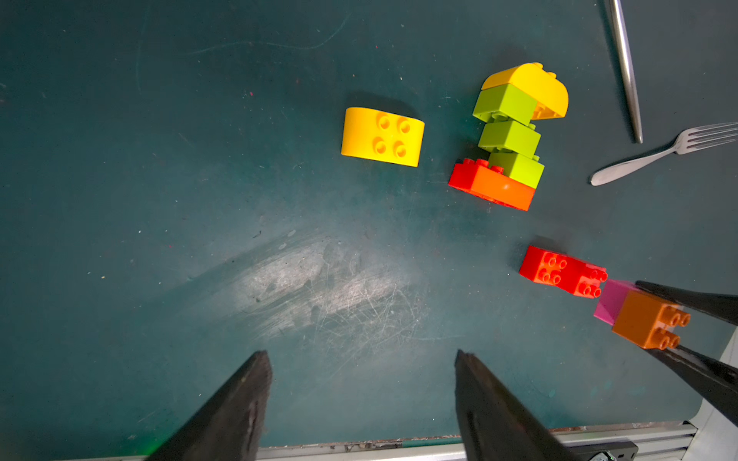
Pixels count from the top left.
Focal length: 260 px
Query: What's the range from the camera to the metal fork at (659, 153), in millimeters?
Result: roughly 296 mm
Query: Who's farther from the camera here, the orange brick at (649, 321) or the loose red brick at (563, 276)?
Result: the loose red brick
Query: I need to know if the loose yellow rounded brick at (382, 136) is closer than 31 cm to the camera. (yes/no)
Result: yes
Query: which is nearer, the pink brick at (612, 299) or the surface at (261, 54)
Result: the surface at (261, 54)
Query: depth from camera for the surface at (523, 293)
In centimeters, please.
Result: roughly 29.0 cm
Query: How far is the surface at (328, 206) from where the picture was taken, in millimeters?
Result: roughly 205 mm
